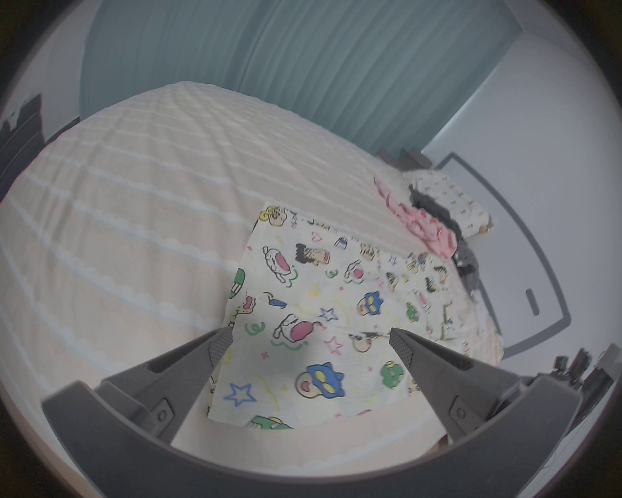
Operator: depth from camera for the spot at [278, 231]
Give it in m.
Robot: 0.260
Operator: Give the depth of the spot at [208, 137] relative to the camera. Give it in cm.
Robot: 33.3
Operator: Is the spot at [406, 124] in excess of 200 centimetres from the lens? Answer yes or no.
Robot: No
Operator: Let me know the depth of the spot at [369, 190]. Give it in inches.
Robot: 23.4
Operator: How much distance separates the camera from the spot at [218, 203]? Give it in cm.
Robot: 24.5
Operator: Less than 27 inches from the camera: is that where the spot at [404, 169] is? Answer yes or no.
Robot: No
